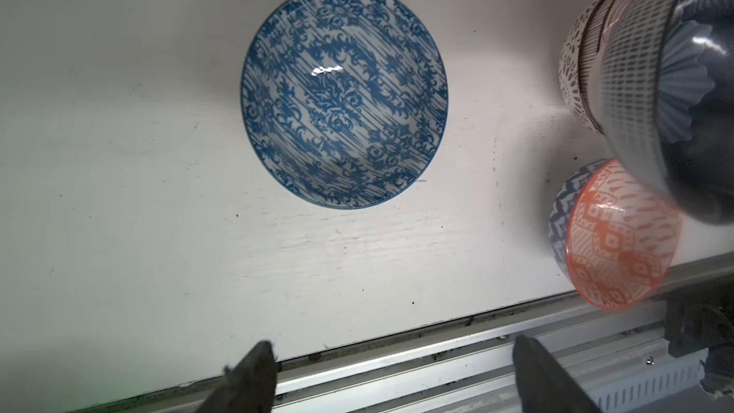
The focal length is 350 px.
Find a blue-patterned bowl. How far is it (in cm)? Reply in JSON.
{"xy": [342, 81], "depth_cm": 24.1}
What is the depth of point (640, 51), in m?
0.126
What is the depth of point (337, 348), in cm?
27.4
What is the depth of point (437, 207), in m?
0.284
